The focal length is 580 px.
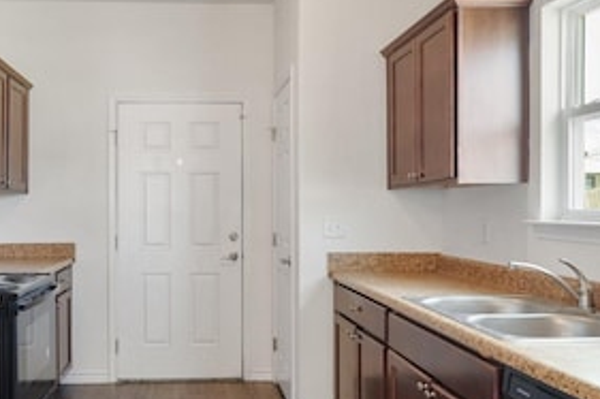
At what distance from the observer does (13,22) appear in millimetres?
3933

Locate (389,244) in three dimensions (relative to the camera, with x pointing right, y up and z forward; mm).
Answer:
(484, -261, 3522)

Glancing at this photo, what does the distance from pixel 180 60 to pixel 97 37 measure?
24.7 inches

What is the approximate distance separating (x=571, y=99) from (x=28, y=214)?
335 cm

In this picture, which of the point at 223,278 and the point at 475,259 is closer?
the point at 475,259

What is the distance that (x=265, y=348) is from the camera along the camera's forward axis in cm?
429

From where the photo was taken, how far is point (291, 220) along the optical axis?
3592mm

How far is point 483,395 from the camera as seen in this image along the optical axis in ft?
5.90

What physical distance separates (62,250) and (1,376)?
1.69 meters

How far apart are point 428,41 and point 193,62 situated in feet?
6.21

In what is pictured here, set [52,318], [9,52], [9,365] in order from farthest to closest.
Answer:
[9,52]
[52,318]
[9,365]

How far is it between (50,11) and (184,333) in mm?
2537

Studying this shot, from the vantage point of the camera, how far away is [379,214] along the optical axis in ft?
11.5

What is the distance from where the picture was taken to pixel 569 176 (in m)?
2.62

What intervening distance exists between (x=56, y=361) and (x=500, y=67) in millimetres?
2767

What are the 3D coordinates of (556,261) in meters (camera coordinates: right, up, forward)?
(0.99, -0.25, 2.55)

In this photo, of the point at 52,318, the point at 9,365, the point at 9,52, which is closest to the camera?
the point at 9,365

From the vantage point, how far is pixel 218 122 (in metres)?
4.24

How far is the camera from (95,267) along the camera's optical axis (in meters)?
4.03

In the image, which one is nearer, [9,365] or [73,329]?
[9,365]

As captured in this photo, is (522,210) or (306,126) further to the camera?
(306,126)

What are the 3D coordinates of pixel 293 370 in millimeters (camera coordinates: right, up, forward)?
(-65, -1002, 3464)

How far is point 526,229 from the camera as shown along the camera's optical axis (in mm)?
2755
